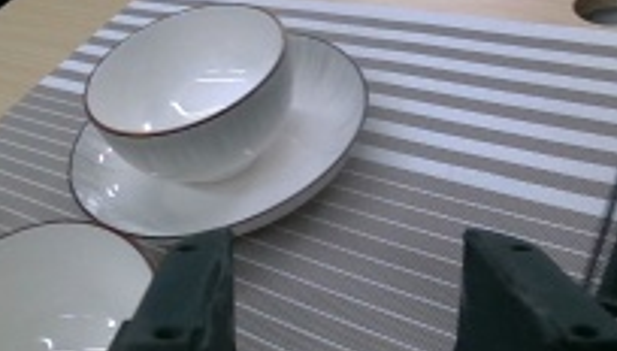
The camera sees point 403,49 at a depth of 0.453 m.
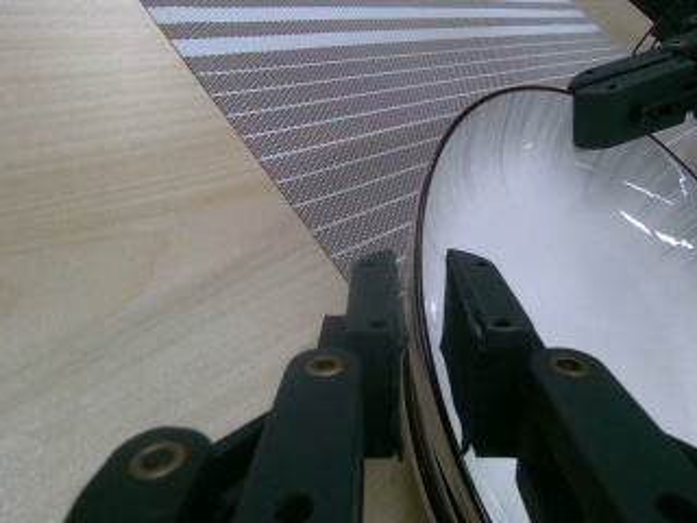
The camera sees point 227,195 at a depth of 0.179 m.
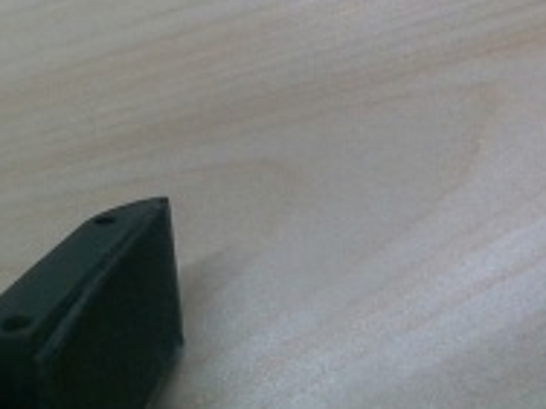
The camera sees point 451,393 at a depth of 0.095 m.
